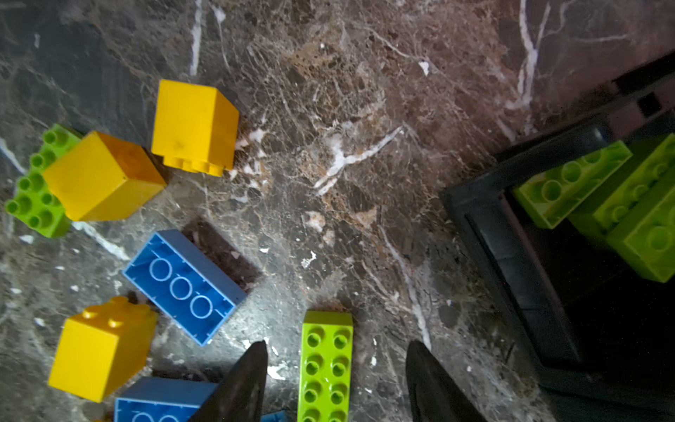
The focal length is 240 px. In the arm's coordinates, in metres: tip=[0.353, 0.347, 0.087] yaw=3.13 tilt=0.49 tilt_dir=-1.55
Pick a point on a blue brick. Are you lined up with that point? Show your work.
Blue brick: at (185, 287)
Going straight down, the gripper lands at: (334, 298)
Error right in the picture: about -0.093 m
Error up in the picture: about 0.012 m
Picture right, in the arm's axes = (cos(yaw), sin(yaw)) = (cos(3.13), sin(3.13)) = (-1.000, 0.012)
Picture up, in the arm's axes = (-sin(yaw), cos(yaw)) = (-0.012, -1.000)
Move = error right * picture right + error up * picture up = -0.093 * (-1.000, 0.012) + 0.012 * (-0.012, -1.000) = (0.093, -0.013) m
New position = tip + move = (0.353, 0.347) + (0.093, -0.013) = (0.446, 0.334) m
Length of the move = sqrt(0.093^2 + (-0.013)^2) = 0.094 m
Lined up (within 0.02 m)? 0.094 >= 0.02, so no
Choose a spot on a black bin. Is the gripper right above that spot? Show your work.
Black bin: at (475, 215)
Going straight down, the gripper lands at: (334, 298)
Error right in the picture: about 0.075 m
Error up in the picture: about 0.052 m
Picture right, in the arm's axes = (cos(yaw), sin(yaw)) = (cos(3.13), sin(3.13)) = (-1.000, 0.012)
Picture up, in the arm's axes = (-sin(yaw), cos(yaw)) = (-0.012, -1.000)
Move = error right * picture right + error up * picture up = 0.075 * (-1.000, 0.012) + 0.052 * (-0.012, -1.000) = (-0.076, -0.051) m
New position = tip + move = (0.353, 0.347) + (-0.076, -0.051) = (0.277, 0.296) m
Length of the move = sqrt((-0.076)^2 + (-0.051)^2) = 0.092 m
Lined up (within 0.02 m)? 0.092 >= 0.02, so no
